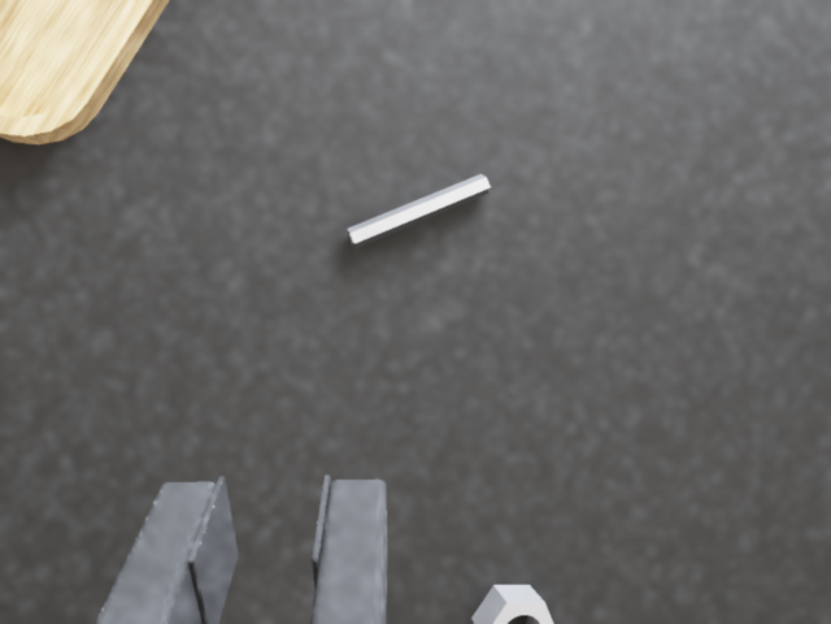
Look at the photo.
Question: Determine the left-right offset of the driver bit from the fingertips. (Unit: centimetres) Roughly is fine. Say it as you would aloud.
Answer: Three centimetres right

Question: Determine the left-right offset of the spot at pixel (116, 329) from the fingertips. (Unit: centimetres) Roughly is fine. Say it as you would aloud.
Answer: Nine centimetres left

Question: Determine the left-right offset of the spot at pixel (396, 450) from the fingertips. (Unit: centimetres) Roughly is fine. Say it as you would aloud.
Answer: Two centimetres right

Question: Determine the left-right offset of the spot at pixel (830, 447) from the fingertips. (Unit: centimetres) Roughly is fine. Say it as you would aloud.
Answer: Twenty-six centimetres right

